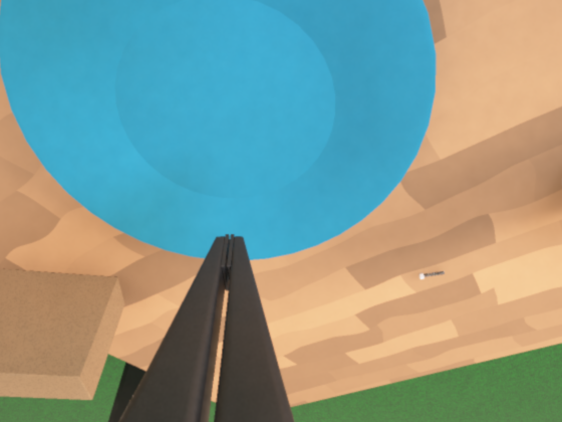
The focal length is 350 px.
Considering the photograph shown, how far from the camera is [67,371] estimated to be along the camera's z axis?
23.6 cm

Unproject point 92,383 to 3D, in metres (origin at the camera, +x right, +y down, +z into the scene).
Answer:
(-0.143, 0.130, 0.261)

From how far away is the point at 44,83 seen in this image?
0.162m

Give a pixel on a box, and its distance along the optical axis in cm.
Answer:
(35,337), 24.9 cm

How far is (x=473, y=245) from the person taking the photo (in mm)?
281

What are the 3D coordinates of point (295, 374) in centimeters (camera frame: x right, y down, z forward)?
(1.7, 20.4, 44.4)

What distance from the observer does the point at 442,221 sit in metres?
0.261

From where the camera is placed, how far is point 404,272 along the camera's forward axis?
0.995 feet

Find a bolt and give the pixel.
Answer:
[430, 274]

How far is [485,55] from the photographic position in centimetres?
17.8

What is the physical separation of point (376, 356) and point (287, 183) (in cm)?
28.5

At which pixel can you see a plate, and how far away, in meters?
(220, 91), 0.181 meters

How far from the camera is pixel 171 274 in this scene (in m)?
0.296

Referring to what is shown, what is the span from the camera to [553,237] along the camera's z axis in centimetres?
27.8

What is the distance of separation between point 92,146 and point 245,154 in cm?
8.8
